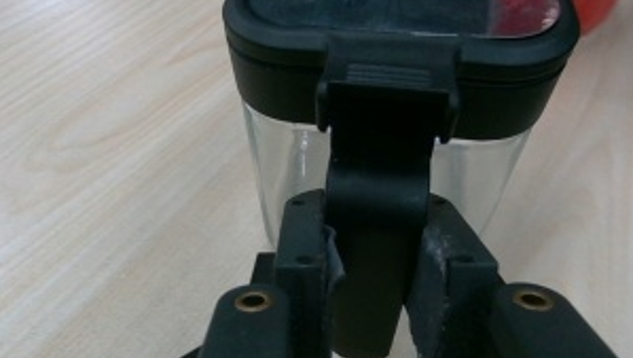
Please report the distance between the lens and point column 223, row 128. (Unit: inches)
7.9 in
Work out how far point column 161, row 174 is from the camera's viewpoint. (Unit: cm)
18.3 cm
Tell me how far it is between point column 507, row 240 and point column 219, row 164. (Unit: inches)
4.5 in
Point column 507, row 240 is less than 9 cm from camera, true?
no
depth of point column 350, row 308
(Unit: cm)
9.1 cm
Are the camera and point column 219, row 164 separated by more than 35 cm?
no
